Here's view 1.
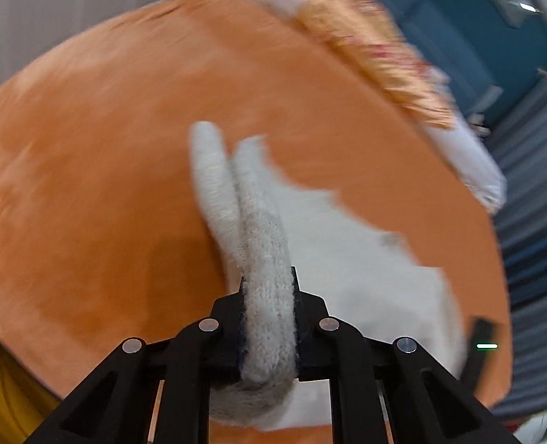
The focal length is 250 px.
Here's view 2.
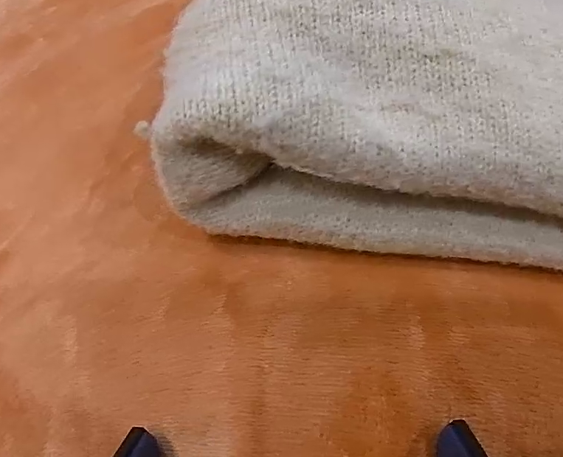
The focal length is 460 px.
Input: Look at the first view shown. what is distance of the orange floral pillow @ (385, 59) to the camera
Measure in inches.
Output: ~27.6 inches
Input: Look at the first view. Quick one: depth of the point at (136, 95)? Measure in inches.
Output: ~9.8 inches
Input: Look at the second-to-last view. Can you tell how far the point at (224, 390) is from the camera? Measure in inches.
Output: ~2.8 inches
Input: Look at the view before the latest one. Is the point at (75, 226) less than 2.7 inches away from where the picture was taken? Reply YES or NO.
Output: NO
